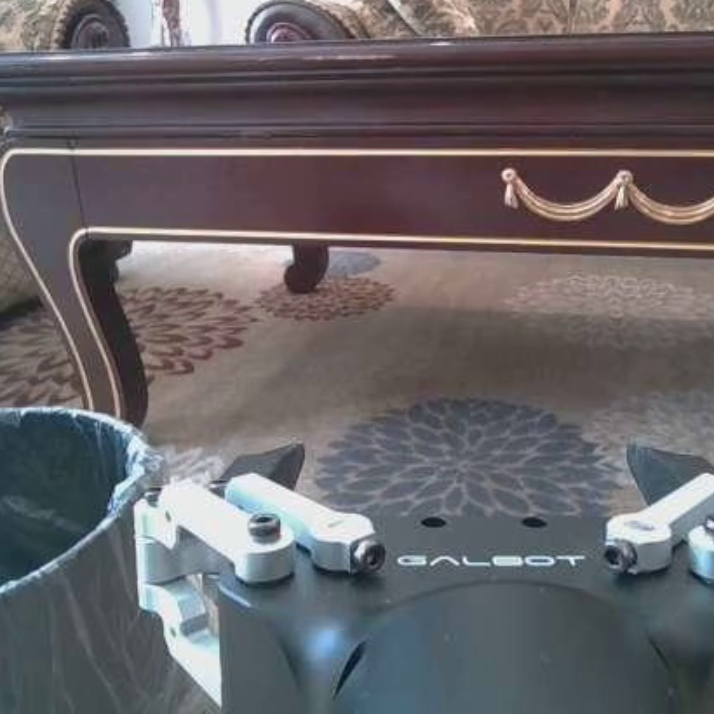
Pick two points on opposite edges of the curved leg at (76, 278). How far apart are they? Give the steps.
Real span: about 36.7 cm
Endpoints: (22, 154), (140, 422)
Span in the image = sqrt((140 - 22)^2 + (422 - 154)^2) = 293 px
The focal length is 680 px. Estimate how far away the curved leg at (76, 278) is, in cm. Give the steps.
Distance from the camera = focal length * real span / span in the image = 680 * 36.7 / 293 = 85.2 cm
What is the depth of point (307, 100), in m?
0.69
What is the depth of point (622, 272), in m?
1.65
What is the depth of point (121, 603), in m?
0.38
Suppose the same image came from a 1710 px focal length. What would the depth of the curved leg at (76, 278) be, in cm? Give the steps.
Distance from the camera = focal length * real span / span in the image = 1710 * 36.7 / 293 = 214.2 cm
